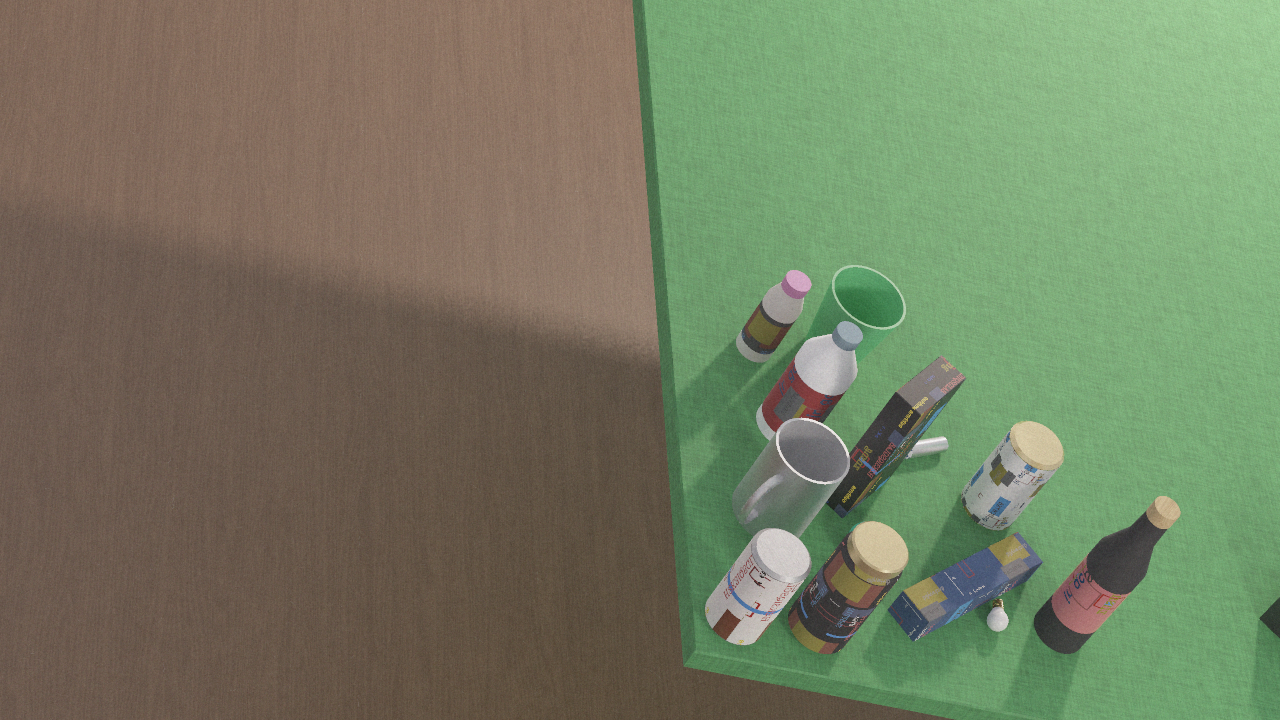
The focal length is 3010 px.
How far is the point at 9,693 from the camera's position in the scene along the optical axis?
3550 millimetres

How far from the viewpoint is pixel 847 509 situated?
321.4 cm

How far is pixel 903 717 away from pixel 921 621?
0.98 m

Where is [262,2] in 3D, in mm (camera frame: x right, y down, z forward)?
(-560, -530, 4465)

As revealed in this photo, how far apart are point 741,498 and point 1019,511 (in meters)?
0.34

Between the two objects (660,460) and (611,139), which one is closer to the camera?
(660,460)

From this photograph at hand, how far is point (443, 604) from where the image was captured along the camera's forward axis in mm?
3893

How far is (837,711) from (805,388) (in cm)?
97.0

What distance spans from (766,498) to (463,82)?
157.0 cm

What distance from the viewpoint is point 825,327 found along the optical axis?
130.66 inches

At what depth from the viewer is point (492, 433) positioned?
4.11 metres

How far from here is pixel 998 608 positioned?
3209 mm

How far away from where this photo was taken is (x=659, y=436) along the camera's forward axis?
4236mm

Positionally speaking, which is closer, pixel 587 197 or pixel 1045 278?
pixel 1045 278

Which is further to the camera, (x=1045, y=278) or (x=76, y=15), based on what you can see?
(x=76, y=15)

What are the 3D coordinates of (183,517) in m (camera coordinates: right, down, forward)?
(-0.578, 0.200, 3.813)

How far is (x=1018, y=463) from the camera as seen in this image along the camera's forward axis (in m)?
3.23
